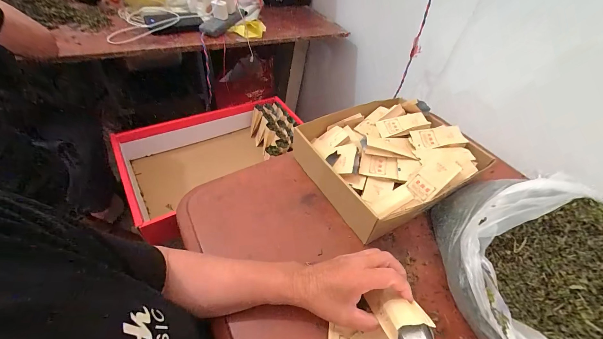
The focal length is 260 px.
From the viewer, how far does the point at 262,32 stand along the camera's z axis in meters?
0.796

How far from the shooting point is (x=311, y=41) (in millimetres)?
962

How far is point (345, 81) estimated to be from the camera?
4.273 ft

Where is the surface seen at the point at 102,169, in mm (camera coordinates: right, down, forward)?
(-493, -1, 632)

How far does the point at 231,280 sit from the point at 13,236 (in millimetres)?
486

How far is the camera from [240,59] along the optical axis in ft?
2.742

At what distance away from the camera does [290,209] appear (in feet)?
1.618

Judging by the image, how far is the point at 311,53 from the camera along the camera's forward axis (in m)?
1.064

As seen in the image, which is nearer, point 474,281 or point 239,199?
point 474,281

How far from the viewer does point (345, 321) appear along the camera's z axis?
1.002ft

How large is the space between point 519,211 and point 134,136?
0.829m

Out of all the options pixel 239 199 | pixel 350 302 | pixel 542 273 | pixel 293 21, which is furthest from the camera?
pixel 293 21

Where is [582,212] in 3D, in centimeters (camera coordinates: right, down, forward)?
(39.8, 6.1, 36.1)

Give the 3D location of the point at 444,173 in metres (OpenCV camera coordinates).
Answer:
(0.255, 0.007, 0.453)

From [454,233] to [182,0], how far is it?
89.0 centimetres

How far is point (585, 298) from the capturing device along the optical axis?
316mm

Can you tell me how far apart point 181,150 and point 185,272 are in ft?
1.725

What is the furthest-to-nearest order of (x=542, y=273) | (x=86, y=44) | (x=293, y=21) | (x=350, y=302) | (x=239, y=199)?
1. (x=293, y=21)
2. (x=86, y=44)
3. (x=239, y=199)
4. (x=542, y=273)
5. (x=350, y=302)

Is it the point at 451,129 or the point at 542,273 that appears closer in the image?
the point at 542,273

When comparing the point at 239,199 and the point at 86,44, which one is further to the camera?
the point at 86,44

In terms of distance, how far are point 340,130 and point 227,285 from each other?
0.393 metres

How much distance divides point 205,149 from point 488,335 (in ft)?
2.558

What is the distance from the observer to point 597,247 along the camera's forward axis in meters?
0.342
